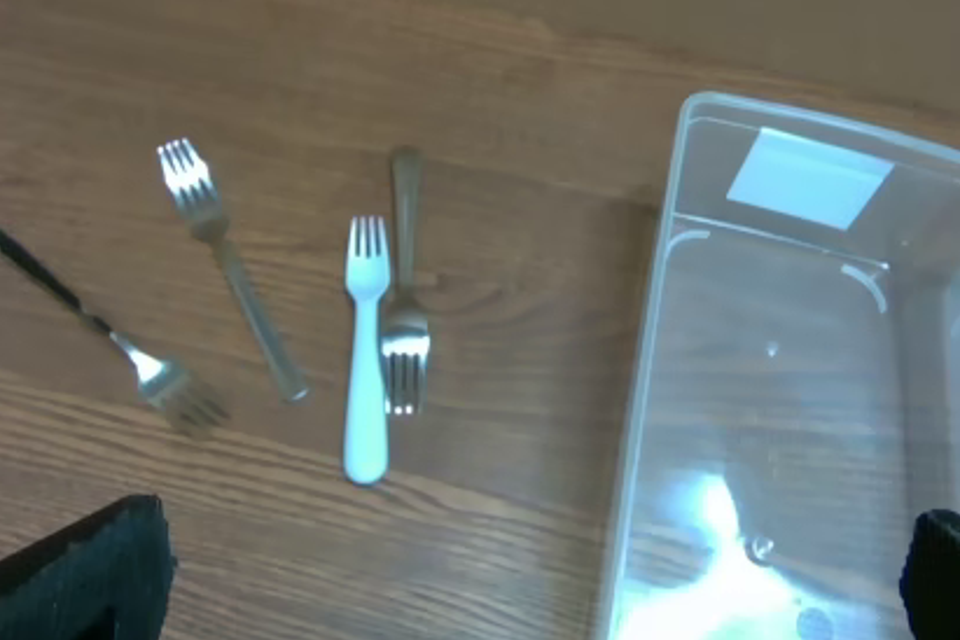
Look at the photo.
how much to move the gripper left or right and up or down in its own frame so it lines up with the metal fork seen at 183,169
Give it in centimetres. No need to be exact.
left by 22 centimetres / down by 8 centimetres

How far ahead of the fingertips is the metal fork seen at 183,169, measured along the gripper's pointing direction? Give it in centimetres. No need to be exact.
37 centimetres

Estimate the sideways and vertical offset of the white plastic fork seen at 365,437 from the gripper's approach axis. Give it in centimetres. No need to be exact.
left by 9 centimetres / down by 18 centimetres

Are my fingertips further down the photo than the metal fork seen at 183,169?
yes

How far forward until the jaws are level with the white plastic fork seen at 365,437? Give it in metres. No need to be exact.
0.24 metres

